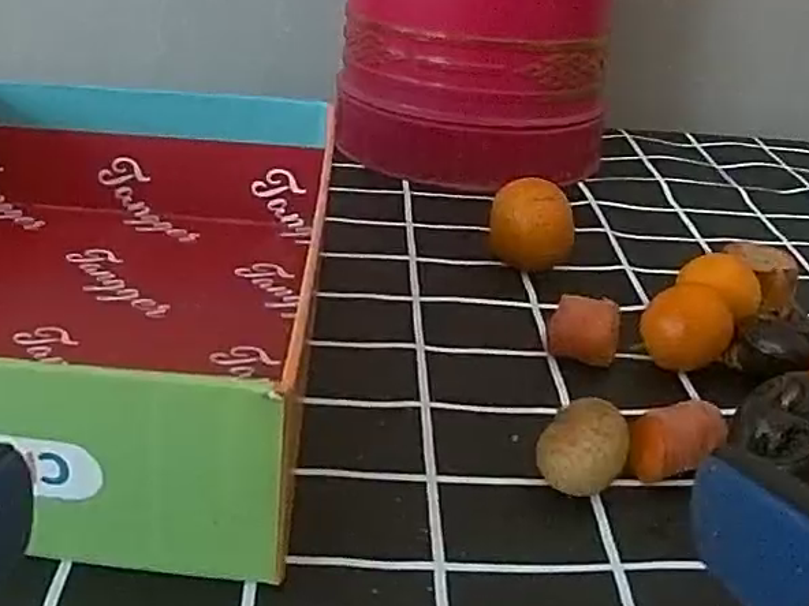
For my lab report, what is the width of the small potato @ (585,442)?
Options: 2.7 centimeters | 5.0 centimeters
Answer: 2.7 centimeters
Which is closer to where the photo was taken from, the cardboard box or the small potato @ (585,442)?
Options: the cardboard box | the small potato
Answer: the small potato
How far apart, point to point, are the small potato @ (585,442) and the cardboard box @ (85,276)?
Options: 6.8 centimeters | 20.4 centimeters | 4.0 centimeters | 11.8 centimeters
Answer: 20.4 centimeters
